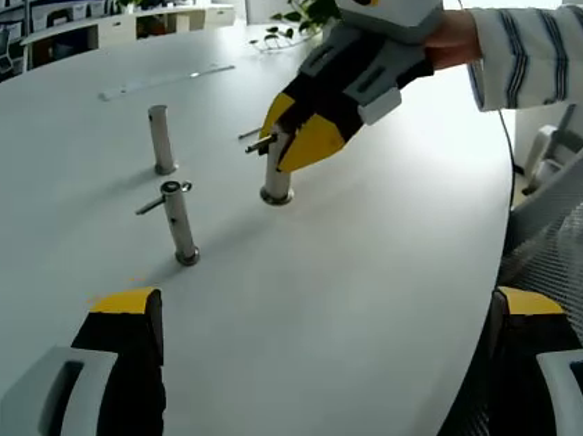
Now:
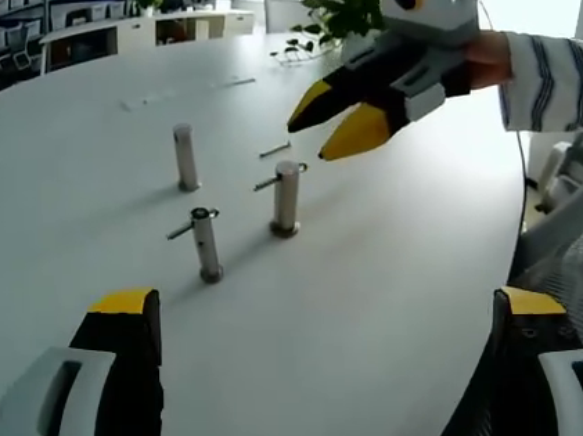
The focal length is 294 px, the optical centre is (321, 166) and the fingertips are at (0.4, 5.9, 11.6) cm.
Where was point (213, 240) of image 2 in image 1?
[187, 217]
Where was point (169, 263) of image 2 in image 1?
[147, 247]
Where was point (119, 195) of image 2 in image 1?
[97, 181]
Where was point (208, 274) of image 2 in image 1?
[184, 256]
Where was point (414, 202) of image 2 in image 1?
[396, 184]
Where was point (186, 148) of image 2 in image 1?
[161, 128]
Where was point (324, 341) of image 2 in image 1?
[311, 325]
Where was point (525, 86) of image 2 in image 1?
[497, 65]
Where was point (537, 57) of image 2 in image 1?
[508, 32]
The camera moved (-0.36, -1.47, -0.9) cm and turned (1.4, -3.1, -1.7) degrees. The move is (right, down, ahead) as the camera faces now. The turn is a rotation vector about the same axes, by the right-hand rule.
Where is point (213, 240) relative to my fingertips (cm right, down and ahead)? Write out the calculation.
Same point in image 1: (187, 217)
Lens distortion: too large to triangulate
Estimated depth ~ 18.3 cm
Right of the camera ~ -7.2 cm
Down from the camera ~ 4.9 cm
Offset = (right, down, depth) - fingertips = (-7.2, 4.9, 18.3) - (0.4, 5.9, 11.6) = (-7.6, -1.0, 6.7) cm
If I closed now, would that point be between the fingertips? no
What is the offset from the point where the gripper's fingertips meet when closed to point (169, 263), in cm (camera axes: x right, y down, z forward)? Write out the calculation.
Same point in image 1: (147, 247)
Lens distortion: too large to triangulate
Estimated depth ~ 20.3 cm
Right of the camera ~ -12.1 cm
Down from the camera ~ 7.8 cm
Offset = (right, down, depth) - fingertips = (-12.1, 7.8, 20.3) - (0.4, 5.9, 11.6) = (-12.5, 1.9, 8.7) cm
If I closed now, would that point be between the fingertips? no
